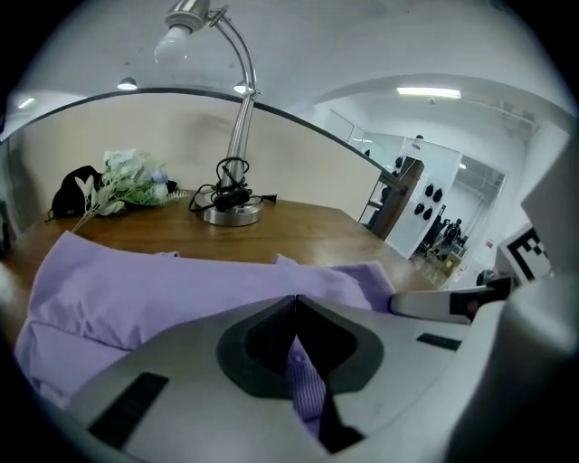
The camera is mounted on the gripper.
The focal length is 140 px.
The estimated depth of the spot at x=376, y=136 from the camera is 2.79m.
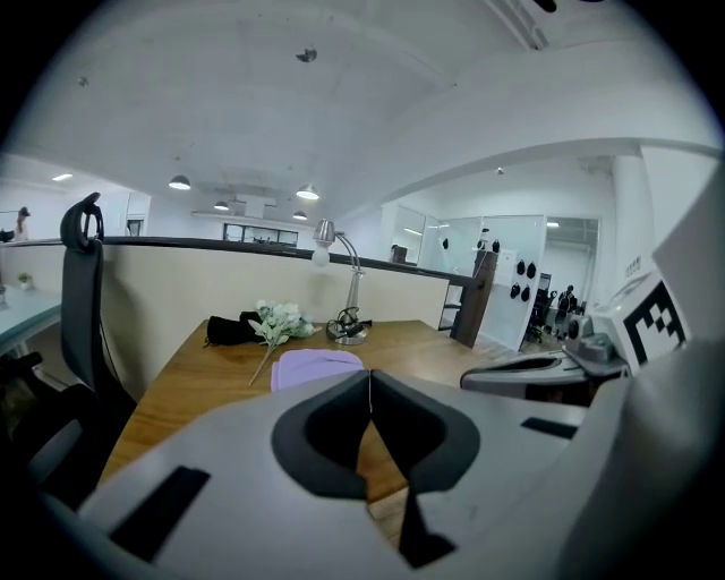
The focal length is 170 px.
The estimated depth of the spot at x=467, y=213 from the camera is 3.32m.
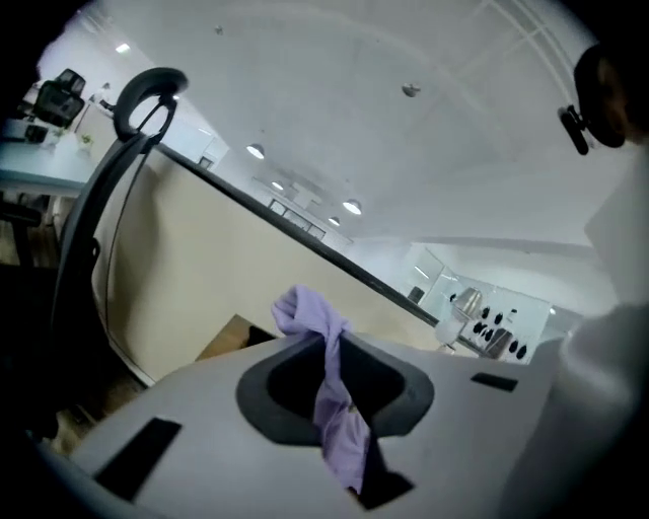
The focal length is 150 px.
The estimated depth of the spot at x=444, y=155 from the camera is 1.98m.
